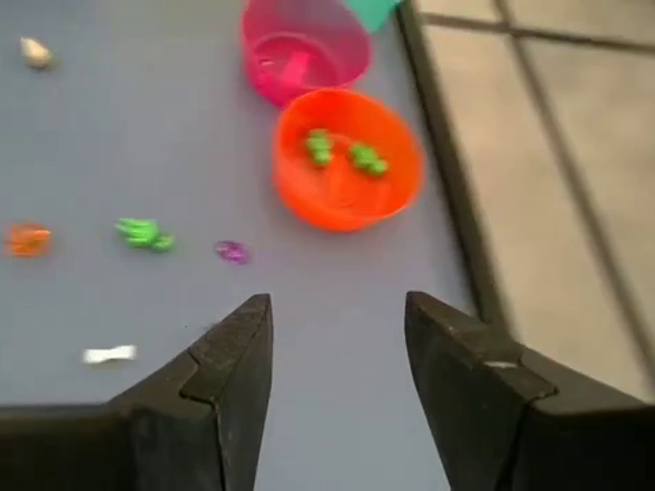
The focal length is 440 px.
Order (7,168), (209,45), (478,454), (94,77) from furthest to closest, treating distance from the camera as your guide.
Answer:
(209,45), (94,77), (7,168), (478,454)

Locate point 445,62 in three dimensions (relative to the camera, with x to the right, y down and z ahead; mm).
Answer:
(462, -725, 1778)

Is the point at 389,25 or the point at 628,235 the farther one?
the point at 628,235

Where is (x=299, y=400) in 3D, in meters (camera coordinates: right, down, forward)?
(-0.020, 0.105, 0.300)

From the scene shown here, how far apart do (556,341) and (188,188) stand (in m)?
1.395

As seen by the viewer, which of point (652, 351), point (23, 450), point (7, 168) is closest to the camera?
point (23, 450)

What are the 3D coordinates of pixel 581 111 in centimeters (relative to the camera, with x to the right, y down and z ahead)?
(106.2, -56.4, 192.4)

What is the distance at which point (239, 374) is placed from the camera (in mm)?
70

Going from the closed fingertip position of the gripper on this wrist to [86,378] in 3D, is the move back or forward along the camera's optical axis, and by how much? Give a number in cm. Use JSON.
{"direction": "forward", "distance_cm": 15.3}

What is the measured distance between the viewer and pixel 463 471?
0.259ft

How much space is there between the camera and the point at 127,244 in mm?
302

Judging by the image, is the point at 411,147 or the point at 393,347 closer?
the point at 393,347

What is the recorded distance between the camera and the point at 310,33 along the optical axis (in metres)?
0.426

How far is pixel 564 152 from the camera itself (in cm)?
178.1

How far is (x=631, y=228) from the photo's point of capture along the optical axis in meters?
1.732

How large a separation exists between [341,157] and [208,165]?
4.54 inches

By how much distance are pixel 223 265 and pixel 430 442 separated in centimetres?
19.4

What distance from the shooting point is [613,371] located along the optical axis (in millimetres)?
1445

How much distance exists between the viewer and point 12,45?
13.12 inches

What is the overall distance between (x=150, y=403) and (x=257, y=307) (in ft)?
0.129

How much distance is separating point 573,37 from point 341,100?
2267mm

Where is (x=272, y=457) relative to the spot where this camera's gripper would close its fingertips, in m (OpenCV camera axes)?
(-0.038, 0.118, 0.171)

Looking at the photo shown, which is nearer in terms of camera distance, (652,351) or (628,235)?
(652,351)

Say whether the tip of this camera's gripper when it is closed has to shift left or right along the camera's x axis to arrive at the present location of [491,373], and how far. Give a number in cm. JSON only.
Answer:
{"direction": "right", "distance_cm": 2.2}

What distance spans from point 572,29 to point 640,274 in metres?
1.231

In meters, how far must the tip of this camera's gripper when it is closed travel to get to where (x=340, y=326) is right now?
0.224

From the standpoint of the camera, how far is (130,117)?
0.341m
